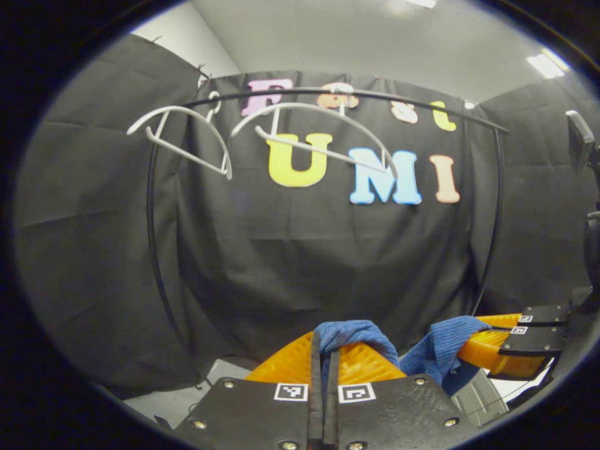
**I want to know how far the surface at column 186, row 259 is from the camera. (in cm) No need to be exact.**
About 96 cm

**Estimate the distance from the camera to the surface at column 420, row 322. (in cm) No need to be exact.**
About 98 cm

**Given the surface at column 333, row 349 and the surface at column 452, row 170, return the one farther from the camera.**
The surface at column 452, row 170

